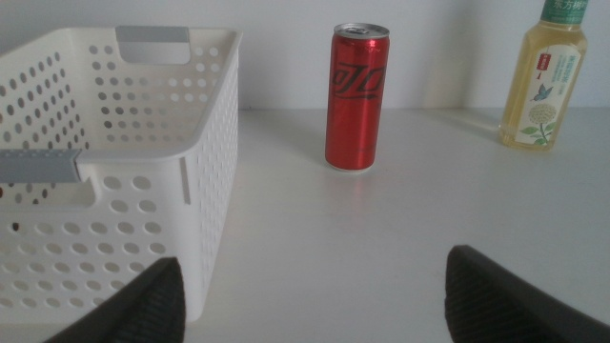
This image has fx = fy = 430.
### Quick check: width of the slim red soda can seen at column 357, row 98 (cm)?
About 5.3 centimetres

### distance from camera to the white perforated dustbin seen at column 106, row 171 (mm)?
About 218 millimetres

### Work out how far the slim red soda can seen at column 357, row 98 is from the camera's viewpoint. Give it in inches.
About 16.4 inches

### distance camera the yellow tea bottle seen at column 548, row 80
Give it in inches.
About 18.9 inches

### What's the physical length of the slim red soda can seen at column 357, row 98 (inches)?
About 6.0 inches

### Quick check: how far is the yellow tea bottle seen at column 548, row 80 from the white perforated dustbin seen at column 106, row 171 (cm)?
About 46.4 centimetres

